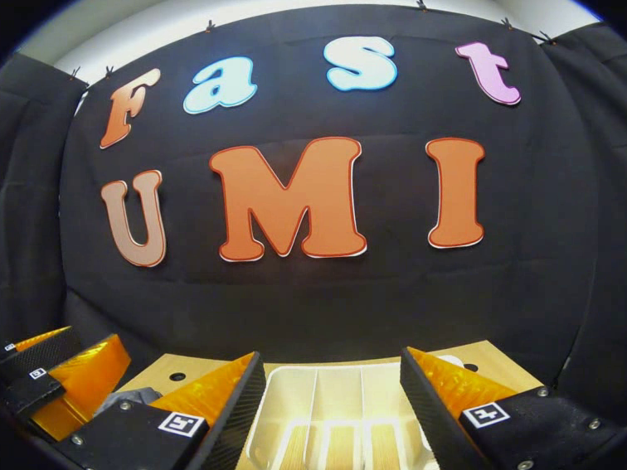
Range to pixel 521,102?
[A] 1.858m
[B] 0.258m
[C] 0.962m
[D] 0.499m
D
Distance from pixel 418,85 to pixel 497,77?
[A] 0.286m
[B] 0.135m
A
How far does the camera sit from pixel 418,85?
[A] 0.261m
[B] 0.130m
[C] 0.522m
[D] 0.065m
C
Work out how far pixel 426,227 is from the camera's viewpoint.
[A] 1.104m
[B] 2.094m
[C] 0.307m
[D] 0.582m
D
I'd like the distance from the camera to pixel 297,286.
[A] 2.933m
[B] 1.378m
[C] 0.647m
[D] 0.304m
C
